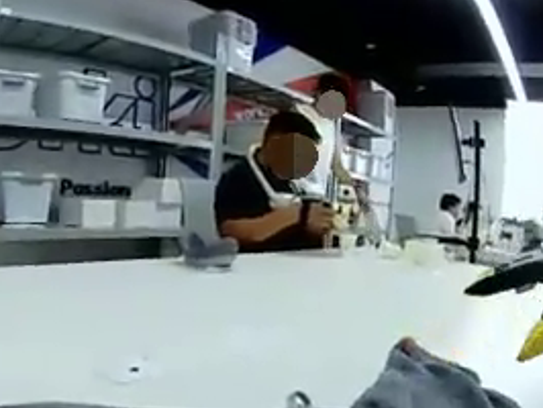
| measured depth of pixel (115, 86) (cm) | 287.6 |
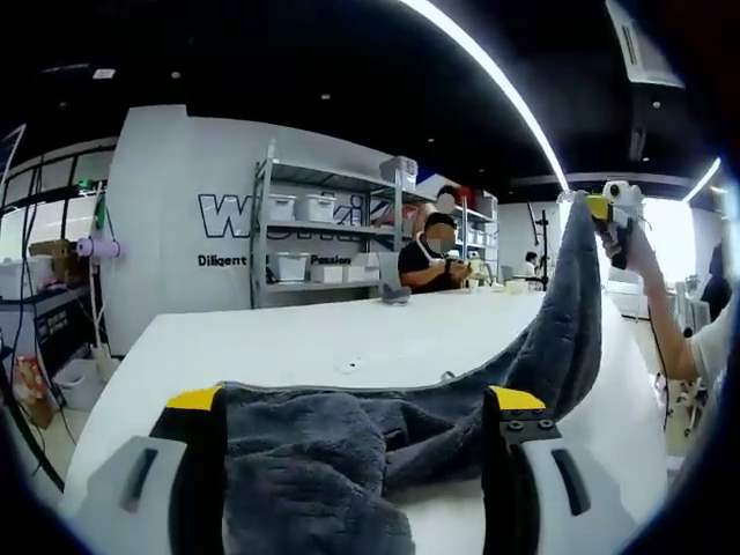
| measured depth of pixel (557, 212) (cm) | 432.1 |
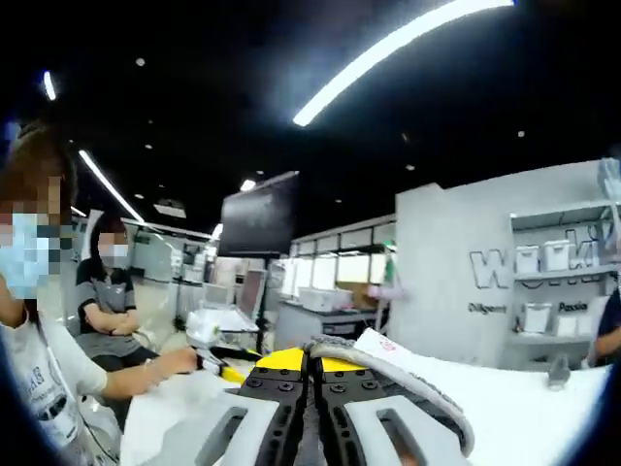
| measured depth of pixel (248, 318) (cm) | 81.1 |
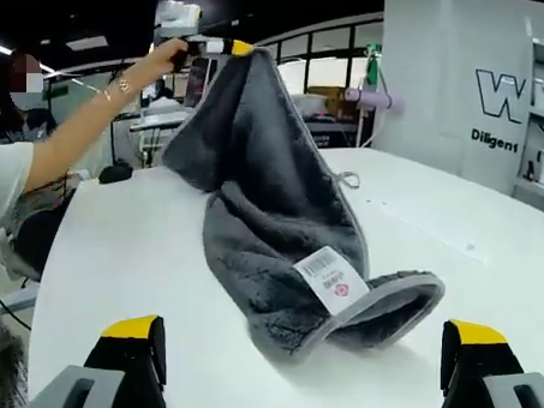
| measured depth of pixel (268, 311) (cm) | 20.1 |
